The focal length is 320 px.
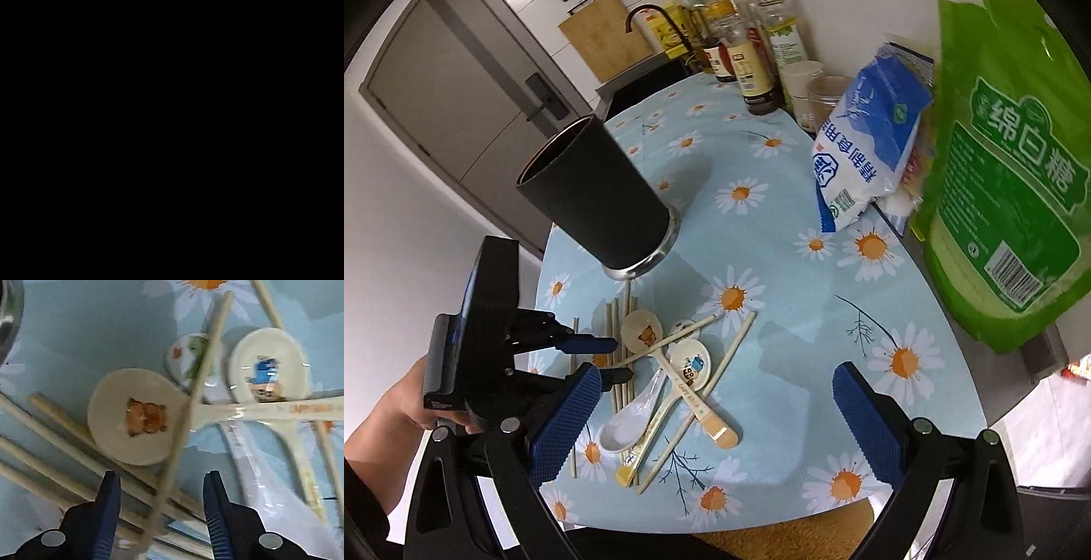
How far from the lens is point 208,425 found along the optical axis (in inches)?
5.85

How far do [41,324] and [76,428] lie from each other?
0.060 metres

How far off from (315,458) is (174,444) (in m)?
0.073

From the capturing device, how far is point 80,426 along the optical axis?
143 mm

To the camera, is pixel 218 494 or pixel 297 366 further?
pixel 297 366

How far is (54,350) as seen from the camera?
0.490 feet

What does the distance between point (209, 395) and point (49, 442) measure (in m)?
0.079

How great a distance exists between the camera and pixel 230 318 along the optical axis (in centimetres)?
16.1

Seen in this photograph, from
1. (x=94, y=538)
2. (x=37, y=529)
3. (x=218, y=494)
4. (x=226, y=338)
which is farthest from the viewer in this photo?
(x=226, y=338)

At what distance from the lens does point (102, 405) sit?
0.136 m

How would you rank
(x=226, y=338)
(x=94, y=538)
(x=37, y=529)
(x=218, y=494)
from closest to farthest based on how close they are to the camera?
(x=94, y=538) → (x=218, y=494) → (x=37, y=529) → (x=226, y=338)

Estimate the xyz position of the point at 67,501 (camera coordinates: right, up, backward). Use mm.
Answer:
(-47, -37, -136)

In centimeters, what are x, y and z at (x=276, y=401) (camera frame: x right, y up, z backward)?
(5.2, 0.9, -15.1)

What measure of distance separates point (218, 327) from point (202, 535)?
0.103 meters

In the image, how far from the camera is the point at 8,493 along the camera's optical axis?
13.4 centimetres

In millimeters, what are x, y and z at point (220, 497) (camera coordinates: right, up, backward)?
(16, -25, -100)

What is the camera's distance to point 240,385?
14.8 centimetres

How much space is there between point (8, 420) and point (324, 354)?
17.2 cm

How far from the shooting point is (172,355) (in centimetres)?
15.3

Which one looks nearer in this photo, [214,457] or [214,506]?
[214,506]

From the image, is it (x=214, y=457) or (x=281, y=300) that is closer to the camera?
(x=214, y=457)

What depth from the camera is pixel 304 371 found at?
15.0 centimetres

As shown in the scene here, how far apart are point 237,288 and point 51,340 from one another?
10.5 centimetres
